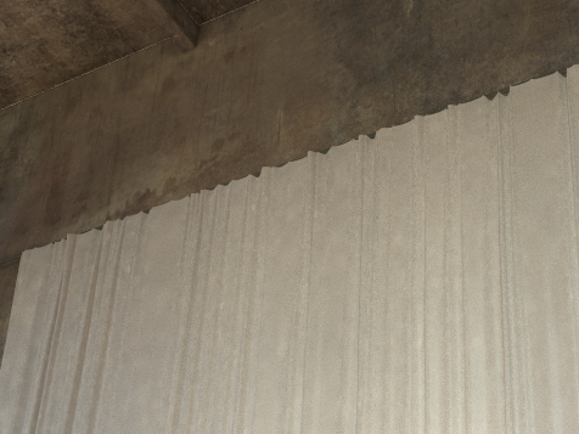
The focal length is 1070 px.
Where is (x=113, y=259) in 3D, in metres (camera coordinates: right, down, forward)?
(-1.97, 0.49, 12.26)

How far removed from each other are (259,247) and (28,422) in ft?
10.3

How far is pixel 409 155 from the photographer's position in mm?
10779

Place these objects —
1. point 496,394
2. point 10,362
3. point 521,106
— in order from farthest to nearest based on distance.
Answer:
point 10,362
point 521,106
point 496,394

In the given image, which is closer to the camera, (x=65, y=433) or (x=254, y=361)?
(x=254, y=361)

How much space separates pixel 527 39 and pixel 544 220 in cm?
237

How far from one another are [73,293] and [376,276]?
12.9ft

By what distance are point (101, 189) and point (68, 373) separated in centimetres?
271

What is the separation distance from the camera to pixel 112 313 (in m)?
11.8

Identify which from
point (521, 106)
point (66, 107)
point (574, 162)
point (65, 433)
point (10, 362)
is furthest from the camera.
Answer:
point (66, 107)

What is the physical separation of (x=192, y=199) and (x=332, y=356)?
3.04m

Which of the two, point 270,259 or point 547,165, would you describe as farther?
point 270,259

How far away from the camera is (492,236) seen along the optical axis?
9674 mm

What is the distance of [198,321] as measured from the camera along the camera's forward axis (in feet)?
36.1

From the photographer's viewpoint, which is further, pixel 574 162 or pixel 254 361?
pixel 254 361

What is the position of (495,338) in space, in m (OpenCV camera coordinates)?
(1.75, 1.01, 9.03)

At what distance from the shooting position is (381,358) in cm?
957

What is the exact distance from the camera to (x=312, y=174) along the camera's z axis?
37.2ft

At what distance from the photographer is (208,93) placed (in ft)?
43.8

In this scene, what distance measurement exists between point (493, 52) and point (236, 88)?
129 inches

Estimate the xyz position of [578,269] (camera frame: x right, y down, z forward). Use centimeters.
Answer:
(243, 43, 900)

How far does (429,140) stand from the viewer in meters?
10.7

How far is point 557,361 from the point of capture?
859 cm
